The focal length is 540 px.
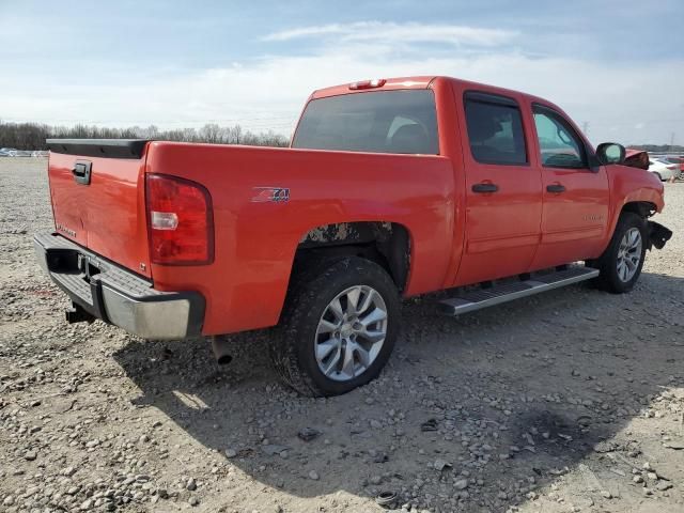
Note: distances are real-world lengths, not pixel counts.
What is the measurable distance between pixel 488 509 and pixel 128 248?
7.09 ft

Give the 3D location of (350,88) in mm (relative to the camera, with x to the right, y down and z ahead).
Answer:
(68, -1423, 4582)

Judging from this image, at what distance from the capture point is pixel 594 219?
207 inches

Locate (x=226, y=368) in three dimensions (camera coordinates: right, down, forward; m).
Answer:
(-0.81, 0.78, 3.77)

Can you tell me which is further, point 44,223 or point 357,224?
point 44,223

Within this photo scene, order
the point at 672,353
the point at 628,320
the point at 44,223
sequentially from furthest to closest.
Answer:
the point at 44,223
the point at 628,320
the point at 672,353

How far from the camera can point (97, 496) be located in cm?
244

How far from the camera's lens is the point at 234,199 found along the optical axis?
267cm

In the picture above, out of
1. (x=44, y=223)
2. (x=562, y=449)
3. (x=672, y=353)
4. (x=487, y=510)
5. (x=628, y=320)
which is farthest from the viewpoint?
(x=44, y=223)

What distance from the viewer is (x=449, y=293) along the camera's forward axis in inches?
198

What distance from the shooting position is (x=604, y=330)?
16.0 feet

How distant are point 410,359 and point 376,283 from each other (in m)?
0.91

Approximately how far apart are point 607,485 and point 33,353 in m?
3.71

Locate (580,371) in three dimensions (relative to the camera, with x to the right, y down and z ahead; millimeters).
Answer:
(1750, 842, 3971)

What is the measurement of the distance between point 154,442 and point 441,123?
2749mm

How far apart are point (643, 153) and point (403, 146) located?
3575 mm

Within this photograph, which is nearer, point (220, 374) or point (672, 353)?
point (220, 374)

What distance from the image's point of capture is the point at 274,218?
112 inches

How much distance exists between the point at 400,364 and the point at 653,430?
161 cm

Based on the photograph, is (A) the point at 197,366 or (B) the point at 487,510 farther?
(A) the point at 197,366

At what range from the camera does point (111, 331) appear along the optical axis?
4258 mm

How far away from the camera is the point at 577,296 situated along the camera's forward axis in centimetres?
589

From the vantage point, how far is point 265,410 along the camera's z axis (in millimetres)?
3221
